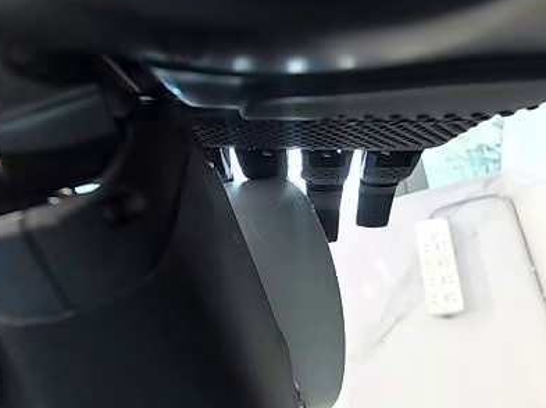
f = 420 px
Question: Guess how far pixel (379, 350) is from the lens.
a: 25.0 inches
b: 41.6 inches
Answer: a: 25.0 inches

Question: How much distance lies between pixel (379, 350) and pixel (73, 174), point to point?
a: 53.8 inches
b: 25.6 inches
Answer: b: 25.6 inches

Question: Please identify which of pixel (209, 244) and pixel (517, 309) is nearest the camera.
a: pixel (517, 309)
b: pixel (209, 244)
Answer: b: pixel (209, 244)

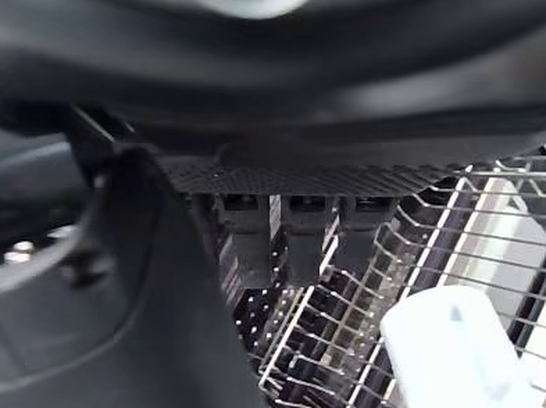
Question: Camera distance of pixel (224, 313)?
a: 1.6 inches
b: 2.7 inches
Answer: b: 2.7 inches

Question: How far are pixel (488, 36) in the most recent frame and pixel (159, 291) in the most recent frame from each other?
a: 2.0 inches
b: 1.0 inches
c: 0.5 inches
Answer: a: 2.0 inches

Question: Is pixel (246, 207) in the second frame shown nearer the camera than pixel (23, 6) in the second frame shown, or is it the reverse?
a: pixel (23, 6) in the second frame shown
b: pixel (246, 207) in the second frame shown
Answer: a: pixel (23, 6) in the second frame shown

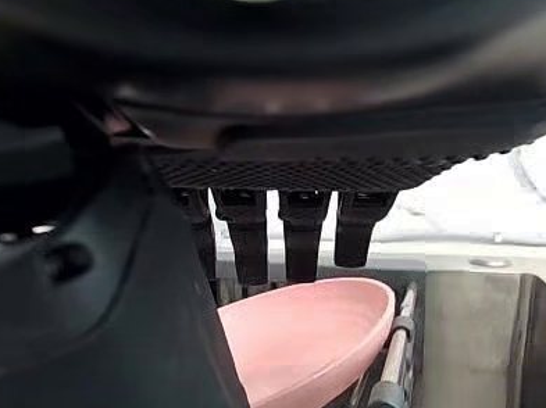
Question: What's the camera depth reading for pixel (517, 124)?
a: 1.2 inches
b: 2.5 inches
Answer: b: 2.5 inches

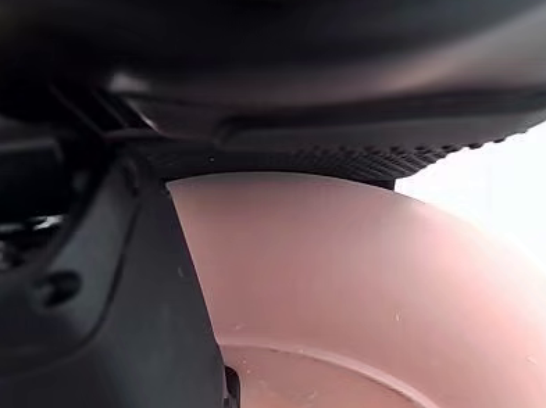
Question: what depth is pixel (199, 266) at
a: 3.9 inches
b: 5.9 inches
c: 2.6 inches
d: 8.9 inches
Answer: a: 3.9 inches

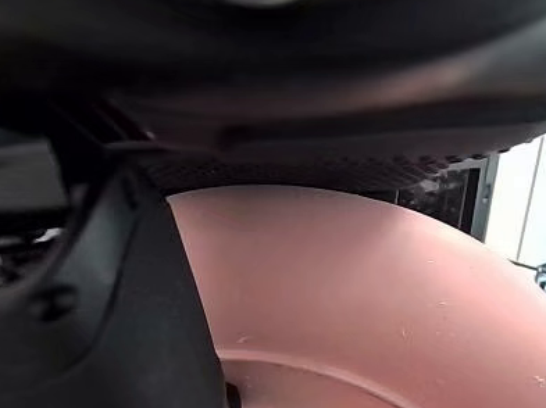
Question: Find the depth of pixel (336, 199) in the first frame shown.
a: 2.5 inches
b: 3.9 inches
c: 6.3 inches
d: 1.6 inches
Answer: c: 6.3 inches

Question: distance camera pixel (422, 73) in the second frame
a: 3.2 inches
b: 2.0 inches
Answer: b: 2.0 inches

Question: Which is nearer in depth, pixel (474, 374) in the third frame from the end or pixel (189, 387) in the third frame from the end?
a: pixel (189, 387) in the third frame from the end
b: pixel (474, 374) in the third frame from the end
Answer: a: pixel (189, 387) in the third frame from the end

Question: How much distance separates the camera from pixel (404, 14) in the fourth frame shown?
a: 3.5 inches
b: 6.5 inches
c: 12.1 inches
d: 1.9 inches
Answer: d: 1.9 inches

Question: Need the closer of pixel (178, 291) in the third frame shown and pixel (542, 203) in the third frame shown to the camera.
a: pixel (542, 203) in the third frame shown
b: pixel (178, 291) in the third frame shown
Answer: b: pixel (178, 291) in the third frame shown

